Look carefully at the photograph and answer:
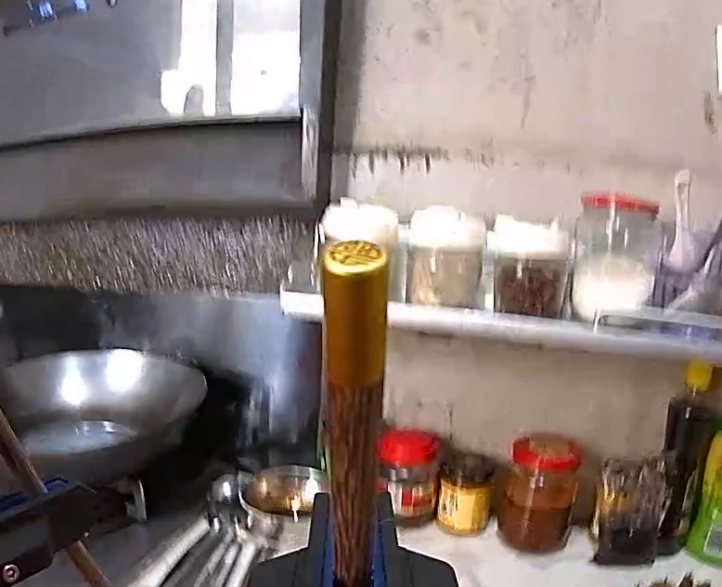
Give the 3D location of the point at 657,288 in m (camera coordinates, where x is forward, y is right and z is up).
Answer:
(0.541, 0.308, 0.013)

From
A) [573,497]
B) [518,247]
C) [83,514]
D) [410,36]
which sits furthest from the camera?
[410,36]

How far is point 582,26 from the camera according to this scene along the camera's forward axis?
23.85 inches

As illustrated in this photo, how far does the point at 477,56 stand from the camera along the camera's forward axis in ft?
2.114

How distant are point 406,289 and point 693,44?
478mm

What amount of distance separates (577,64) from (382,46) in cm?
23.8

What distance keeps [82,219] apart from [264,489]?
0.504 m

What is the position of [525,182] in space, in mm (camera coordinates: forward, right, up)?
(653, 194, 135)

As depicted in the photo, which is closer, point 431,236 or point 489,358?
point 431,236

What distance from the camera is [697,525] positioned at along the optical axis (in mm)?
595

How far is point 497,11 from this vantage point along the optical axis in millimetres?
629

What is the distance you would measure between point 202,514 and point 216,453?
0.147m

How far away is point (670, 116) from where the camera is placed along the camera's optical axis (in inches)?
23.39

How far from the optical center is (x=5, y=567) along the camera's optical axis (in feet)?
0.362

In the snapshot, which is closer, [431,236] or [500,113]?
[431,236]

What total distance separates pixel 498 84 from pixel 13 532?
661mm

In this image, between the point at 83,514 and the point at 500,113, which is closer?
the point at 83,514

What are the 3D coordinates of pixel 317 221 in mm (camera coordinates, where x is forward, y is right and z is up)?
(711, -53, 90)

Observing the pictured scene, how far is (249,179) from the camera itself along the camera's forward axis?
27.67 inches

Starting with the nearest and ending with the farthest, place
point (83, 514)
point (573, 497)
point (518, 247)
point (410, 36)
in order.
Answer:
point (83, 514) → point (518, 247) → point (573, 497) → point (410, 36)

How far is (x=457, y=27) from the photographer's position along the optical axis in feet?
2.115

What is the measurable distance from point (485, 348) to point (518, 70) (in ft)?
1.131

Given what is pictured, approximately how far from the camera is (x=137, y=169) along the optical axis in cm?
74.1
